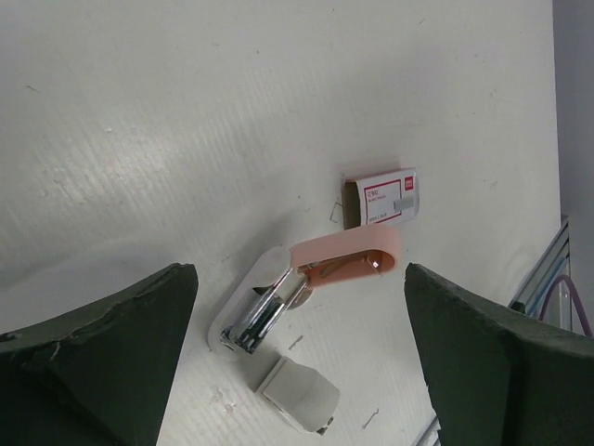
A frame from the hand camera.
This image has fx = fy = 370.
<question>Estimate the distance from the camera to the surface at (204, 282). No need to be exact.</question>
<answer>Depth: 0.19m.</answer>
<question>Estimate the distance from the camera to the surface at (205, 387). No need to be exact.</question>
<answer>Depth: 0.19m.</answer>
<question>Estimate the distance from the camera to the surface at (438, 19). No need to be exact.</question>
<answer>Depth: 0.29m.</answer>
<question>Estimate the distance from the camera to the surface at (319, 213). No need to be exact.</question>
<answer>Depth: 0.23m.</answer>
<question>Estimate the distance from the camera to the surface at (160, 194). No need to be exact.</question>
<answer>Depth: 0.17m.</answer>
